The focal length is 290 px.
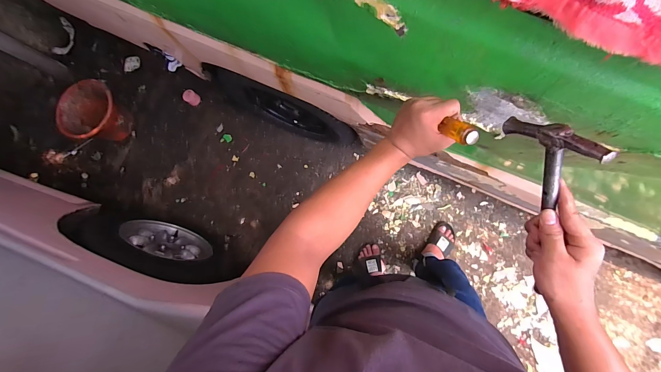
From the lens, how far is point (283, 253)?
34.4cm

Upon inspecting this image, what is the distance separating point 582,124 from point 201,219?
4.572ft

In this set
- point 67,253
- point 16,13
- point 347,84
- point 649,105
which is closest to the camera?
point 649,105

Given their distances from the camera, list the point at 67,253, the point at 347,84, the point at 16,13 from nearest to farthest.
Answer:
the point at 347,84, the point at 67,253, the point at 16,13

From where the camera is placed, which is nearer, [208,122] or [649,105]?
[649,105]

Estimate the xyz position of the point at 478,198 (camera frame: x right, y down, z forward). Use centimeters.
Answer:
(66.3, 5.5, 131.0)

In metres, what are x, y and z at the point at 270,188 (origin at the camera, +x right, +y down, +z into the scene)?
(-0.283, 0.012, 1.380)

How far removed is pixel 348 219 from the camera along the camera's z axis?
406mm

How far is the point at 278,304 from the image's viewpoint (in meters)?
0.277

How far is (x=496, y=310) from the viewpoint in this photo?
127.2 cm

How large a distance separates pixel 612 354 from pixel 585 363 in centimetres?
2.9

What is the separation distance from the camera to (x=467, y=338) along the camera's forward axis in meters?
0.316

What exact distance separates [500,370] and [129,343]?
61.6cm

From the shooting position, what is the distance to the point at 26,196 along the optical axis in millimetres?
854

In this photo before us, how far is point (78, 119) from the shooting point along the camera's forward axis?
1314mm

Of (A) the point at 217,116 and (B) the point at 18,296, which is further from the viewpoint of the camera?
(A) the point at 217,116

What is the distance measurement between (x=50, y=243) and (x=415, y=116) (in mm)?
922

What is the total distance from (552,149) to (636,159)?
263mm

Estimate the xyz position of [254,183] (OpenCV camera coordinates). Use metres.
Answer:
(-0.358, -0.011, 1.376)

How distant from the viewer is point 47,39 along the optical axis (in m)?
1.333

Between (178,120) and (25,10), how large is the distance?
0.711 m

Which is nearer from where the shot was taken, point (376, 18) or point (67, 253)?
point (376, 18)

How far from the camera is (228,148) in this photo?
1.376 m
